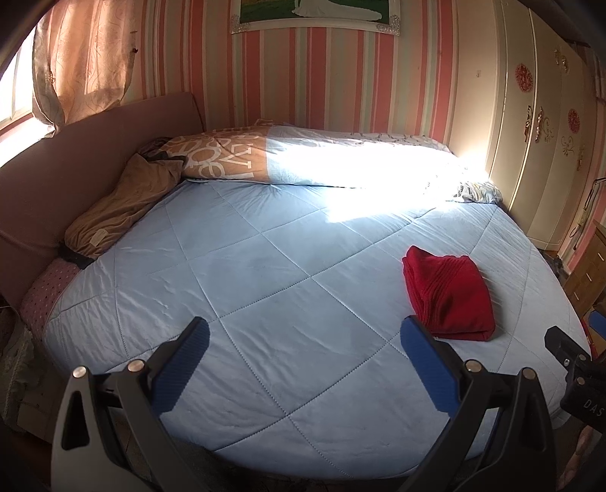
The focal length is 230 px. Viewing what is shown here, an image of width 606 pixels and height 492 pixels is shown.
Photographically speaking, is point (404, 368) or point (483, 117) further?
point (483, 117)

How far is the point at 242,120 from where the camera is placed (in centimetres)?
173.6

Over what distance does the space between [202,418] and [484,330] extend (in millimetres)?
580

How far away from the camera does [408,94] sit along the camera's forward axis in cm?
143.3

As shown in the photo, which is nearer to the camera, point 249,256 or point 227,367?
point 227,367

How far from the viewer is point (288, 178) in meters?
1.016

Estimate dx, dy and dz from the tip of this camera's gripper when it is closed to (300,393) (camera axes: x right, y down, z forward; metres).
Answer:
(-0.006, 0.216, 0.219)

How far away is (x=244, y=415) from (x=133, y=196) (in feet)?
3.347

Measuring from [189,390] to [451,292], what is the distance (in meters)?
0.574

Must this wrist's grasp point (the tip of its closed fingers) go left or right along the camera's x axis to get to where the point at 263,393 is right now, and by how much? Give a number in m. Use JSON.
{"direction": "left", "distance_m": 0.071}

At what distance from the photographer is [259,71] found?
4.791 feet

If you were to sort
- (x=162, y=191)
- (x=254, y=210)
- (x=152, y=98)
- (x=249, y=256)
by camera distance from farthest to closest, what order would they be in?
1. (x=152, y=98)
2. (x=162, y=191)
3. (x=254, y=210)
4. (x=249, y=256)

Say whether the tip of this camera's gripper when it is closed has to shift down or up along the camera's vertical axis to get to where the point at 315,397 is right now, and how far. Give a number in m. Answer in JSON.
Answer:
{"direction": "down", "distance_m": 0.222}

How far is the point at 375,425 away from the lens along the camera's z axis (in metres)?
0.297

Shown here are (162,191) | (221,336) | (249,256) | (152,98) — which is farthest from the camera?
(152,98)

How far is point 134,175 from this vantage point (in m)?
0.940

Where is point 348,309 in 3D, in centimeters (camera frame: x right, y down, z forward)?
(9.9, 13.3, 49.6)

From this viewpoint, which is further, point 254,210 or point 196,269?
point 254,210

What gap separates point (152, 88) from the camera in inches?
45.14

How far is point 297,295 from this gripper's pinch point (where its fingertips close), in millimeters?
403

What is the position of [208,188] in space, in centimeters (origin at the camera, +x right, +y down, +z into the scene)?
(-44.7, -28.1, 100.4)

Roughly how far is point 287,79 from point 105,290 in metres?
1.832

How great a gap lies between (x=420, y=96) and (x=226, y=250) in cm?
187.2

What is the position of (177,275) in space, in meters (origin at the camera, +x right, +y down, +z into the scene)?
(-0.337, 0.072, 0.558)

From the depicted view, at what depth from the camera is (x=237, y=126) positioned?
1.768m

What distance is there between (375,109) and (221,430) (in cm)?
204.5

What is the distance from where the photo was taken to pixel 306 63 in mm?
1396
